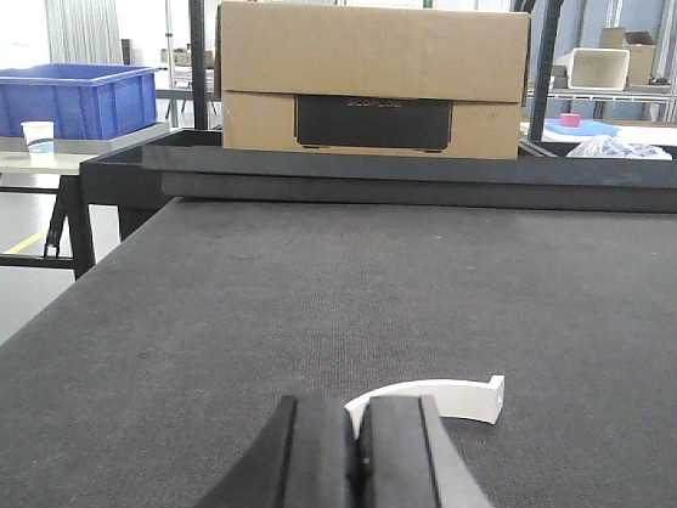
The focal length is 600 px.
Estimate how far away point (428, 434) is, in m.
0.092
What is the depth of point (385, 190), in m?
0.925
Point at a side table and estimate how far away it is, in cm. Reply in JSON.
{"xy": [73, 161], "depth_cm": 131.8}
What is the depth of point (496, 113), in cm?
92.1
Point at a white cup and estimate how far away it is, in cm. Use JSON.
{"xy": [38, 135], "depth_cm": 133.7}
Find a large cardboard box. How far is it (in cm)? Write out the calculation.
Pixel: (372, 55)
Endpoints: (219, 74), (523, 87)
Span in pixels = √((523 - 219)² + (87 - 74)²) = 304 px
Physical span ≈ 45.5 cm
Distance from the camera = focal length × physical span / span in pixels = 600 × 45.5 / 304 = 89.8 cm
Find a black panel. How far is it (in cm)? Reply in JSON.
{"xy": [372, 122], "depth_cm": 91.6}
